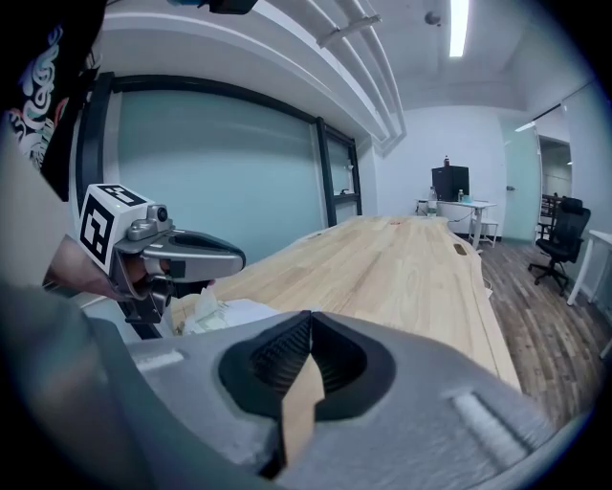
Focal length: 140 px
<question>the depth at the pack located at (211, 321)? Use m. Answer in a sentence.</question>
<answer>The depth is 0.18 m.</answer>
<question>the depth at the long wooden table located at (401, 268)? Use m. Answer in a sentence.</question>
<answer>The depth is 0.37 m.</answer>
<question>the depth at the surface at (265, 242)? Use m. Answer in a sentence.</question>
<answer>The depth is 1.05 m.</answer>
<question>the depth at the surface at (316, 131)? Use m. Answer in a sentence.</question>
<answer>The depth is 1.31 m.</answer>
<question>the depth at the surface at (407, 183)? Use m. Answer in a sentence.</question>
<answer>The depth is 2.46 m.</answer>
